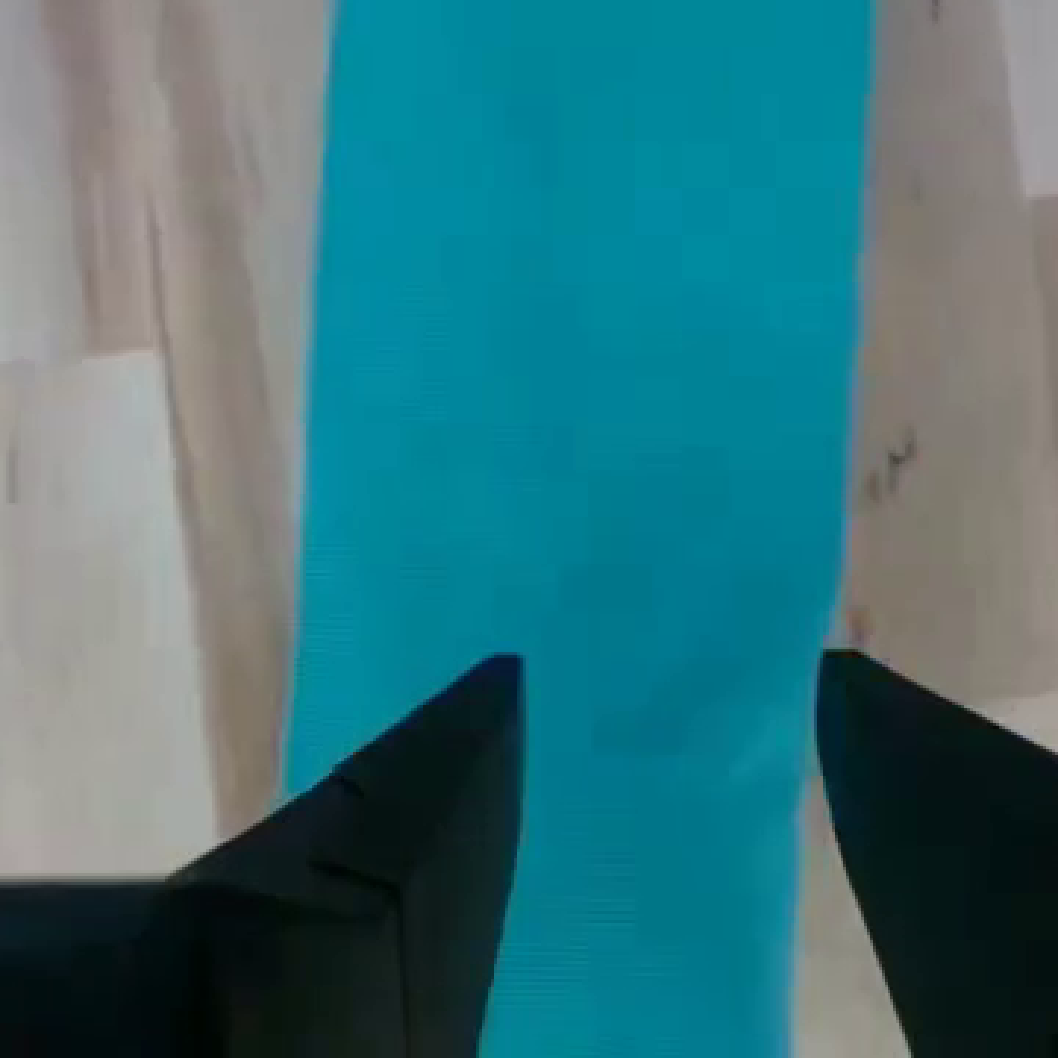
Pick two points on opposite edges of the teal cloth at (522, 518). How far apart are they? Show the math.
True span: about 10.8 cm
Edge pixels: (306, 506), (843, 538)
Apparent span = sqrt((843 - 306)^2 + (538 - 506)^2) = 538 px
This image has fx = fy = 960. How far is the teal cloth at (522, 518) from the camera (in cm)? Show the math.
Distance = focal length * true span / apparent span = 960 * 10.8 / 538 = 19.3 cm
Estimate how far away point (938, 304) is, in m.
0.197
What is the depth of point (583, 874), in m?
0.189
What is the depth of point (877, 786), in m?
0.090
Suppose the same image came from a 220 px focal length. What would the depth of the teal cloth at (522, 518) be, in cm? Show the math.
Distance = focal length * true span / apparent span = 220 * 10.8 / 538 = 4.4 cm
